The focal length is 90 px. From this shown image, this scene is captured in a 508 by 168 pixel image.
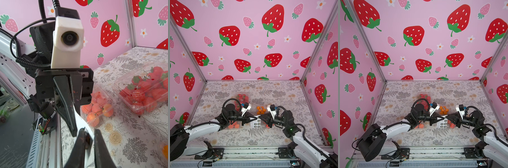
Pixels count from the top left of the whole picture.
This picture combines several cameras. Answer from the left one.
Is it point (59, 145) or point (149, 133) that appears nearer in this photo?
point (149, 133)

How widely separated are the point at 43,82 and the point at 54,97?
0.029 meters

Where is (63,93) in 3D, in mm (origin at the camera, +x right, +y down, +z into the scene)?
(-30, 12, 139)

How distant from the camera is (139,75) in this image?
0.373m

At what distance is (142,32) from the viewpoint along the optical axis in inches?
27.61

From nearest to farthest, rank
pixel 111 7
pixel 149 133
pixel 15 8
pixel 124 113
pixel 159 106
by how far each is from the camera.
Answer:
pixel 149 133, pixel 159 106, pixel 124 113, pixel 15 8, pixel 111 7

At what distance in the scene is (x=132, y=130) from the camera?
0.288m

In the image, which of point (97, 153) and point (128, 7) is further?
point (128, 7)

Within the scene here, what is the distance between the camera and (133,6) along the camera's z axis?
0.684m

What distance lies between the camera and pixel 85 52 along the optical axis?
75.2cm

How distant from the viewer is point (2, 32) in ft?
0.989

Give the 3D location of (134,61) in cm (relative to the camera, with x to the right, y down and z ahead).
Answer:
(33.6, -14.0, 60.0)

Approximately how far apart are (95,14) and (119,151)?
2.497 ft

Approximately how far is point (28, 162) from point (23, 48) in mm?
378

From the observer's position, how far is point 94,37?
72.4 cm

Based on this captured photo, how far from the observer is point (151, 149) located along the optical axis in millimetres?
234

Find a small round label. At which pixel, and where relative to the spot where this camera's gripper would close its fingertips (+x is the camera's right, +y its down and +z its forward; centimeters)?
(147, 76), offset (21.5, -7.3, 21.9)

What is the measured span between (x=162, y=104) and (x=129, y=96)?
0.117 meters
